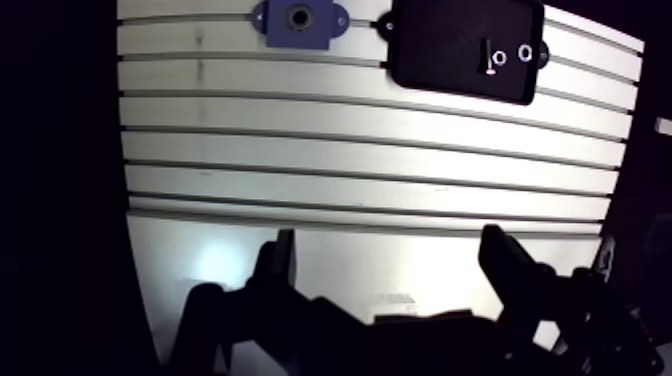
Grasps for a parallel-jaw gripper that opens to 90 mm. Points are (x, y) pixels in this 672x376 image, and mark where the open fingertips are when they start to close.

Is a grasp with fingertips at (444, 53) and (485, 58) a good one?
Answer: No

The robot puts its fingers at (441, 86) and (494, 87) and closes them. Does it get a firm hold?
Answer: No

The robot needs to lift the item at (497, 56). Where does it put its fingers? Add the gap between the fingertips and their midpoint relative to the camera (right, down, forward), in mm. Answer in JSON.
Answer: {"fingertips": [[474, 54], [510, 63]], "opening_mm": 56, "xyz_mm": [225, -175, 447]}

